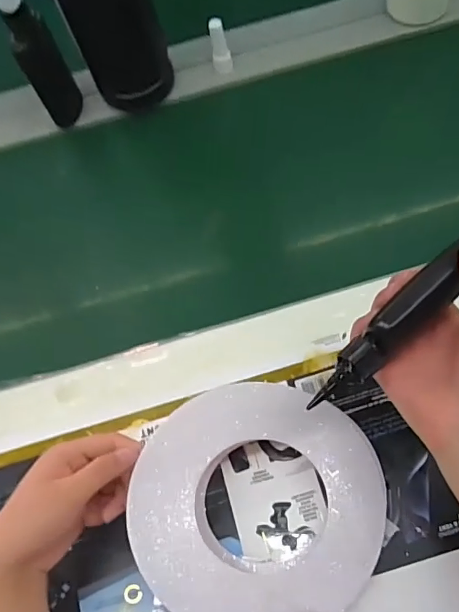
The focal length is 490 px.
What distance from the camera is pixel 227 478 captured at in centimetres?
40.8

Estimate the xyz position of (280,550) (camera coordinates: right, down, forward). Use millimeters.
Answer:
(40, 201, 368)

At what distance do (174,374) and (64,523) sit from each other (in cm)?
18.2

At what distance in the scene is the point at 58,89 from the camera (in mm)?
640

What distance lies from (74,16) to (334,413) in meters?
0.461

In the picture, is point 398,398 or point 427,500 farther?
point 427,500

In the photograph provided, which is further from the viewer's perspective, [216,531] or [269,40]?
[269,40]

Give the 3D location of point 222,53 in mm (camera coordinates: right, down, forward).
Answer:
(1, -267, 656)

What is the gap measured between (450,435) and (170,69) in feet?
1.738

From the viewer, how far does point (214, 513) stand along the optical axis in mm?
390

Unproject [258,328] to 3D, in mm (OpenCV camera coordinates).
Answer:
(30, 29, 489)

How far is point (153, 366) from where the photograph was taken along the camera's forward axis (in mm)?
485

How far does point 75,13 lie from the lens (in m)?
0.588

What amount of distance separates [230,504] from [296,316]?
0.618 feet

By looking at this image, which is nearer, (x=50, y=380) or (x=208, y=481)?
(x=208, y=481)

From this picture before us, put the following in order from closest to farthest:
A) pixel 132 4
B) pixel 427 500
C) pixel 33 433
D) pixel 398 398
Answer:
pixel 398 398 < pixel 427 500 < pixel 33 433 < pixel 132 4

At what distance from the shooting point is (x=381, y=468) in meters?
0.378

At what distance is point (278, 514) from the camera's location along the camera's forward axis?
38.4 centimetres

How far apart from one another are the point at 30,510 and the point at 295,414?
20.8 cm

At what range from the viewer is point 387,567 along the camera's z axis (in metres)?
0.341

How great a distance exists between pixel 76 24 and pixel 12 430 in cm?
40.3

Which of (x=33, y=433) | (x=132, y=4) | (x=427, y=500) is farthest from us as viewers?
(x=132, y=4)

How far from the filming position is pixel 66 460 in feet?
1.178
